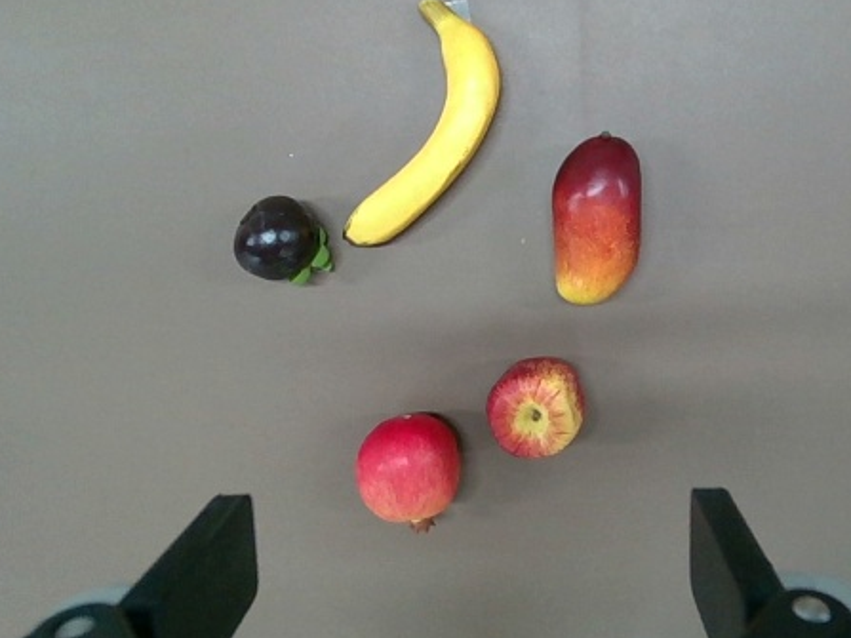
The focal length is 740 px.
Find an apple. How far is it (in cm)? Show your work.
Position in the image: (537, 400)
Endpoints: (534, 357), (534, 458)
Size in pixels = 458 - 357 = 101 px
True size: about 7.0 cm
Depth = focal length * true size / size in pixels = 740 * 7.0 / 101 = 51.3 cm
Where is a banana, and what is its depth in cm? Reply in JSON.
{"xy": [417, 183], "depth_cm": 53.3}
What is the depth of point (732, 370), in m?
0.563
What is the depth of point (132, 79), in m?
0.578
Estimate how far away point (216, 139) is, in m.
0.578
